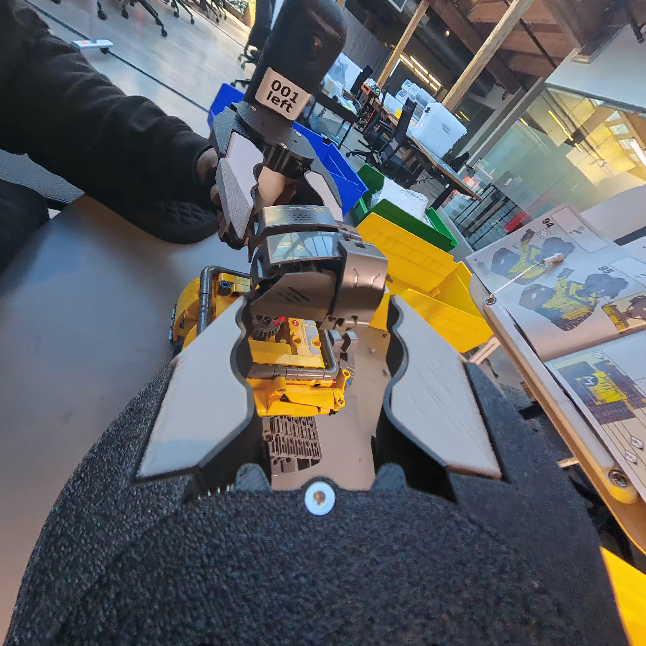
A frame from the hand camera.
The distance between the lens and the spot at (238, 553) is 0.04 meters.
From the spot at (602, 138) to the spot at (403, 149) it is 2.68 meters.
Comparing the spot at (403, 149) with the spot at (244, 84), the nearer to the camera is the spot at (244, 84).
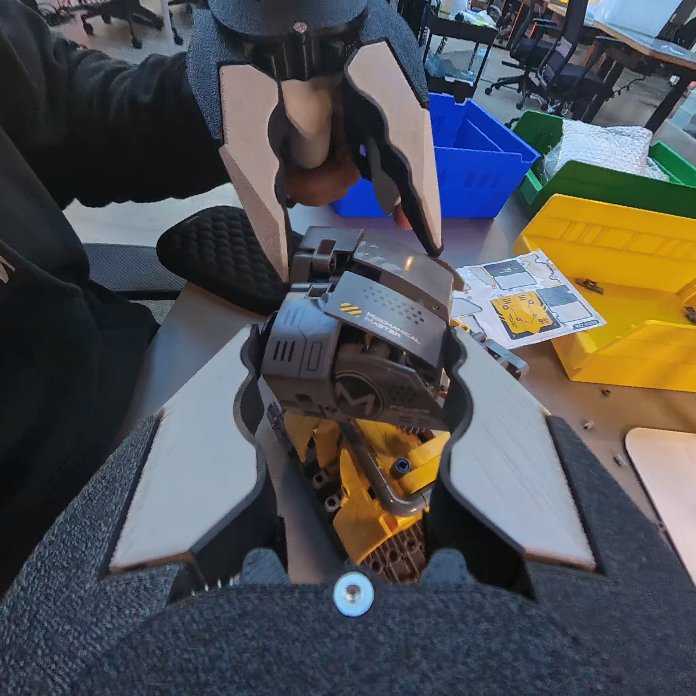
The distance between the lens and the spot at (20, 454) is 0.19 meters.
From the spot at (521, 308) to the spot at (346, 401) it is 0.31 meters.
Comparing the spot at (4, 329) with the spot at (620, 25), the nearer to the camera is the spot at (4, 329).
